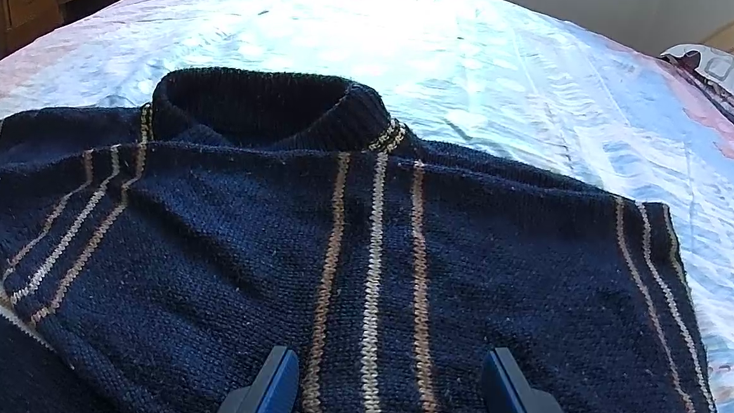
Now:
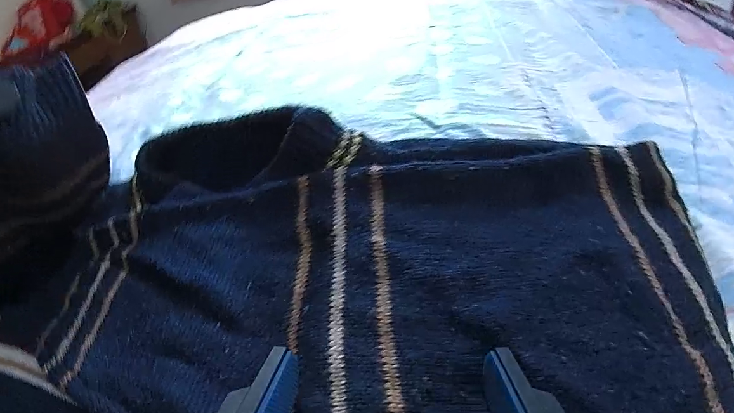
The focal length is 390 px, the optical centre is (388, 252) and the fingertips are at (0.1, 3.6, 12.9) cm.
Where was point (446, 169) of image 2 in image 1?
[487, 182]
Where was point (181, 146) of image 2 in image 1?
[206, 88]
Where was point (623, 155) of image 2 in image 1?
[641, 211]
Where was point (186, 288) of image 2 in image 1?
[200, 240]
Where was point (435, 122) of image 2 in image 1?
[466, 133]
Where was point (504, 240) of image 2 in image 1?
[535, 263]
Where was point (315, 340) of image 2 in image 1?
[347, 327]
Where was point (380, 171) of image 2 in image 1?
[424, 168]
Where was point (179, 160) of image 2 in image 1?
[200, 101]
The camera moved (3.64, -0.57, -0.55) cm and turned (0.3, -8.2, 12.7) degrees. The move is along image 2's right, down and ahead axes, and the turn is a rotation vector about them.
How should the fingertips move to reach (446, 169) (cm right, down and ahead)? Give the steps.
In image 1: (487, 182)
Lens distortion: small
With the camera's turn undone = (487, 182) rotated by (-0.3, 8.2, -12.7) degrees = (530, 154)
Shift in x = 530 − 446 = 84 px
Pixels from centre = 530 − 388 = 142 px
Depth = (focal length × move right − pixels from centre × move ahead) ÷ shift = (390 × 3.64 − 142 × (-0.55)) ÷ 84 = (1419.6 − (-78.1)) ÷ 84 = 1497.7 ÷ 84 = 17.8 cm
Right of the camera ≈ 2.8 cm
Down from the camera ≈ -3.9 cm
From the fingertips = (right, down, depth) − fingertips = (2.8, -3.9, 17.8) − (0.1, 3.6, 12.9) = (2.7, -7.5, 4.9) cm
Would the fingertips close on that exact spot? no
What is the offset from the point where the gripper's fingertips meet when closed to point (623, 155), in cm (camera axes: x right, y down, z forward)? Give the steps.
In image 1: (641, 211)
Lens distortion: too large to triangulate
Depth by eye ≈ 16.7 cm
Right of the camera ≈ 12.0 cm
Down from the camera ≈ -4.9 cm
From the fingertips = (right, down, depth) − fingertips = (12.0, -4.9, 16.7) − (0.1, 3.6, 12.9) = (11.9, -8.5, 3.8) cm
Would the fingertips close on that exact spot? no
